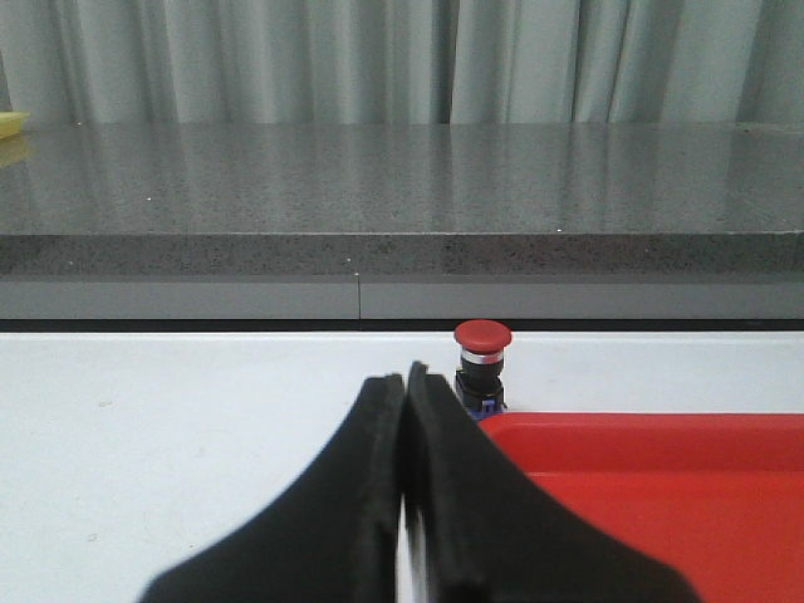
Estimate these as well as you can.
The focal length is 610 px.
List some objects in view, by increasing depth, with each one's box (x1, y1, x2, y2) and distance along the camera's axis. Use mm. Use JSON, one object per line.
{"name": "red plastic bin", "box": [480, 412, 804, 603], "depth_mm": 369}
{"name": "yellow object", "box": [0, 112, 30, 139], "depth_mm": 954}

